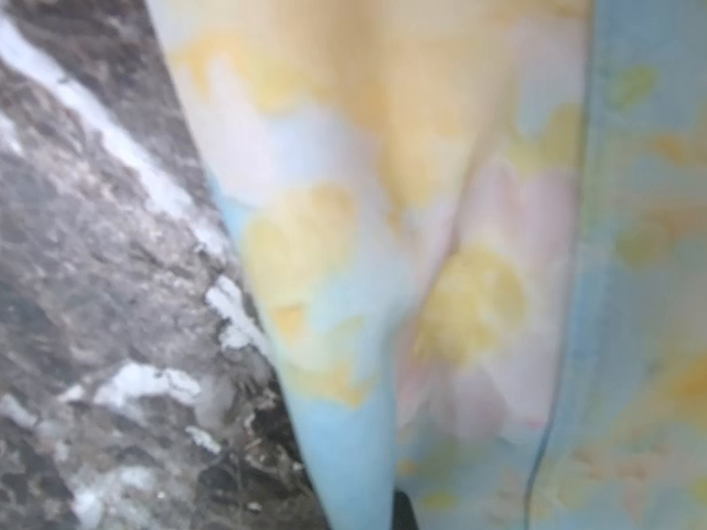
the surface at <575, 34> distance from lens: 2.8 inches
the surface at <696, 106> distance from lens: 3.0 inches
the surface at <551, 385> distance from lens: 3.6 inches
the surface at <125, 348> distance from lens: 3.4 inches
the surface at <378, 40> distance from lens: 2.8 inches
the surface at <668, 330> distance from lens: 3.4 inches
